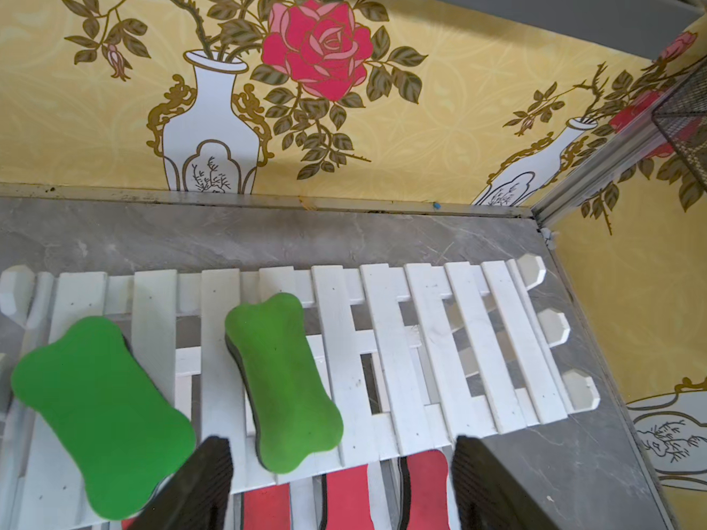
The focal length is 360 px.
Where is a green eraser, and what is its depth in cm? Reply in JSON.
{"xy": [299, 427], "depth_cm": 15.2}
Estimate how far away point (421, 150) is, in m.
0.57
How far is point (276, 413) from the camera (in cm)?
15.2
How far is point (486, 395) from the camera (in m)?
0.21
